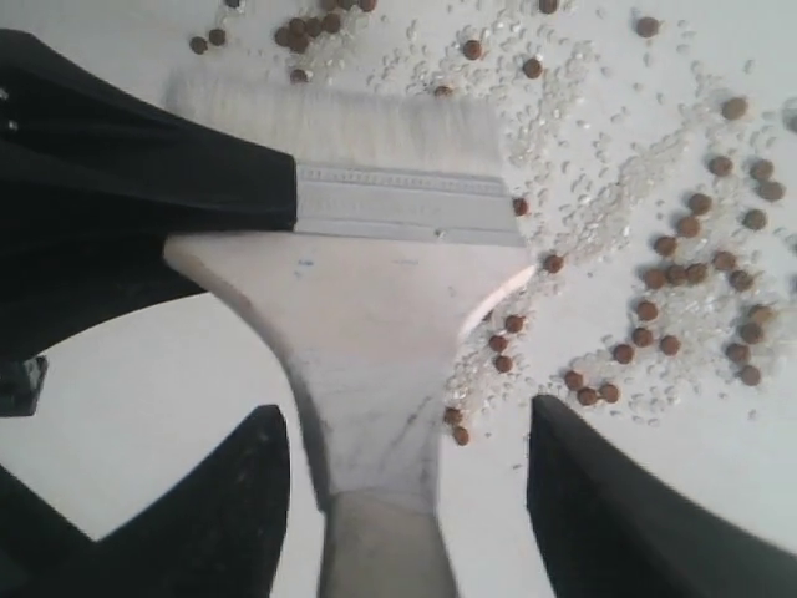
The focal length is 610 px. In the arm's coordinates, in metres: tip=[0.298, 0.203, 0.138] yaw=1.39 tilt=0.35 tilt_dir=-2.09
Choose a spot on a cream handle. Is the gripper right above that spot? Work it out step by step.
Cream handle: pixel (374, 324)
Where the gripper would land: (404, 447)
Offset right in the picture ~ -0.010 m
Offset up in the picture ~ 0.021 m
Picture right, in the arm's axes = (cos(yaw), sin(yaw)) = (cos(1.39), sin(1.39)) = (0.180, 0.984)
Picture up, in the arm's axes = (-sin(yaw), cos(yaw)) = (-0.984, 0.180)
Move = offset right * picture right + offset up * picture up = -0.010 * (0.180, 0.984) + 0.021 * (-0.984, 0.180) = (-0.022, -0.006) m
Target = tip + move = (0.298, 0.203) + (-0.022, -0.006) = (0.276, 0.197) m
Length of the move = sqrt((-0.022)**2 + (-0.006)**2) = 0.023 m
Lined up (within 0.02 m)? 0.023 >= 0.02, so no
